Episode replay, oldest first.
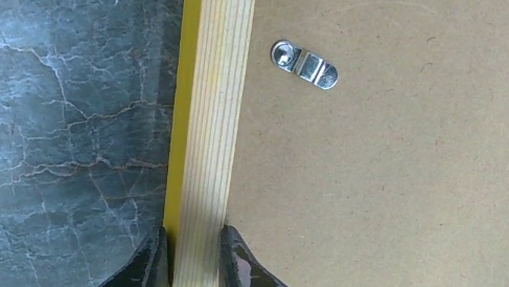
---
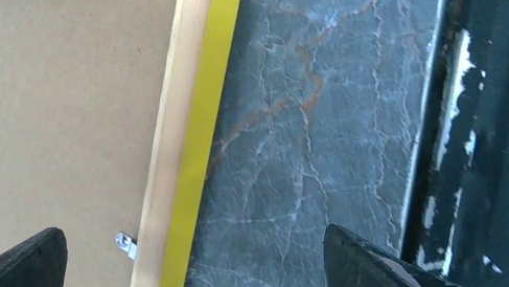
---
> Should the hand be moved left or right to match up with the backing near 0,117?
left
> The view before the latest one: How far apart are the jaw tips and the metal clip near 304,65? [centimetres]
about 6.6 centimetres
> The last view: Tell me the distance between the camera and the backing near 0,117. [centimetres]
about 24.8 centimetres
